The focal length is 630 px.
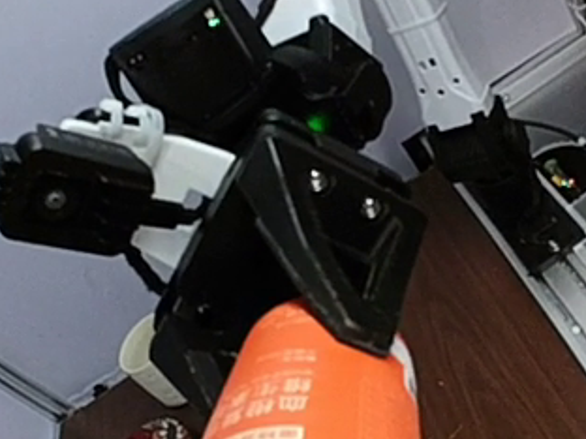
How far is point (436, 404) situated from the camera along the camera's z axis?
1.867 ft

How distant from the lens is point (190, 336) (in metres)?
0.22

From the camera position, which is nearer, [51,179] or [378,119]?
[51,179]

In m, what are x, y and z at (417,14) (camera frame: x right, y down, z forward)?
(0.107, -0.178, 0.521)

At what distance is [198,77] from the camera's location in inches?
10.81

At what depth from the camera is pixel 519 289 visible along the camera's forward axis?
0.60m

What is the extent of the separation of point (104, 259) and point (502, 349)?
0.56 m

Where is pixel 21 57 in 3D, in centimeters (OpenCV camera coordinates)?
(-32.4, -19.6, 69.5)

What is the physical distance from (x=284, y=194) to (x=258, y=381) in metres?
0.07

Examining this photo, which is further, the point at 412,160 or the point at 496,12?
the point at 412,160

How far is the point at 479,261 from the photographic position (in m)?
0.65

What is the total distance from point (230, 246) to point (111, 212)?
1.68 inches

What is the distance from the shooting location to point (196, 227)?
234 mm

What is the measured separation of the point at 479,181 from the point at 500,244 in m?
0.08

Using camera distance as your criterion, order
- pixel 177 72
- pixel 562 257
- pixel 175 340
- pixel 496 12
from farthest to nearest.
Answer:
pixel 496 12
pixel 562 257
pixel 177 72
pixel 175 340

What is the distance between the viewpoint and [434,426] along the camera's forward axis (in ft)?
1.82

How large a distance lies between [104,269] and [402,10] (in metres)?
0.57

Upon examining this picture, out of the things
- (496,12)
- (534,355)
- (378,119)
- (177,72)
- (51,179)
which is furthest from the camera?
(496,12)

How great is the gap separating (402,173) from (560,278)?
12.95 inches

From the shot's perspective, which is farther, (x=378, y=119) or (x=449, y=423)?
(x=449, y=423)

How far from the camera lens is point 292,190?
0.19 m

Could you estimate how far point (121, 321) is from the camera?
0.94 meters

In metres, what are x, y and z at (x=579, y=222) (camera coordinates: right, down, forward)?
(0.291, 0.001, 0.599)
